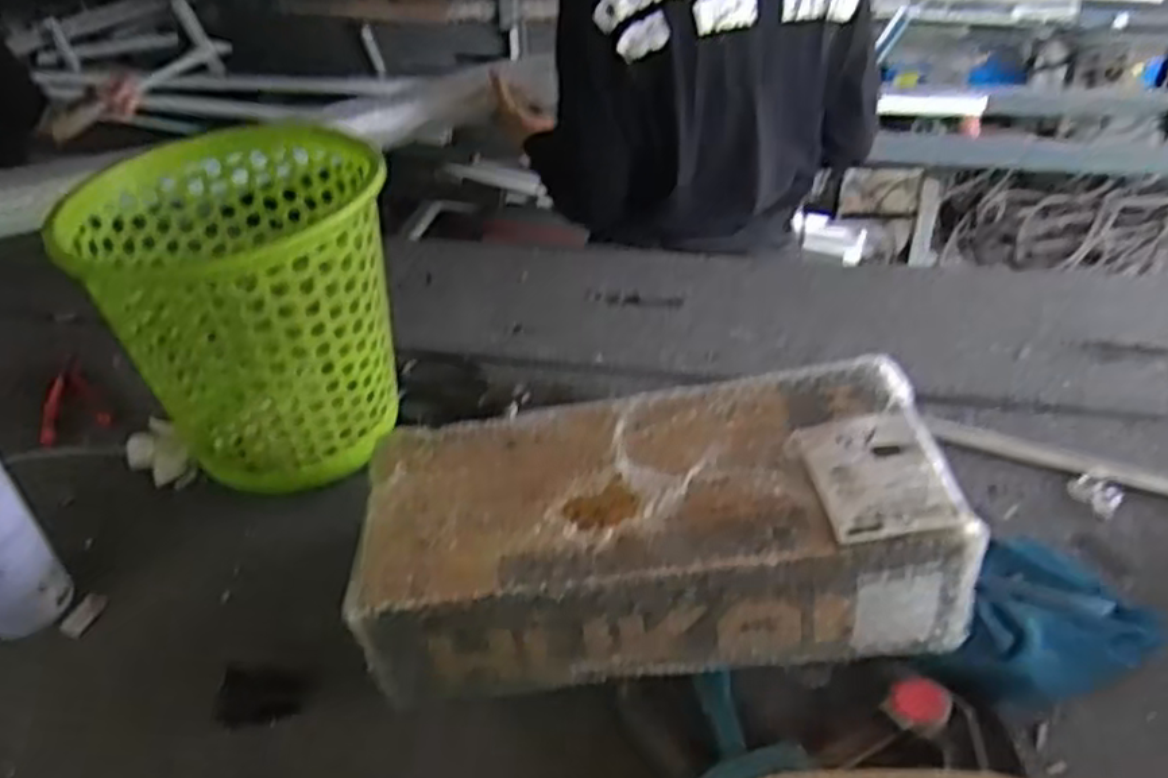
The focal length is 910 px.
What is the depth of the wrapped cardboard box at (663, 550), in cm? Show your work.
Edge pixels: (346, 589), (987, 526)
True size ≈ 42.3 cm
Apparent size = √((987 − 346)² + (589 − 526)²) = 644 px
Depth = focal length × true size / apparent size = 910 × 42.3 / 644 = 59.8 cm
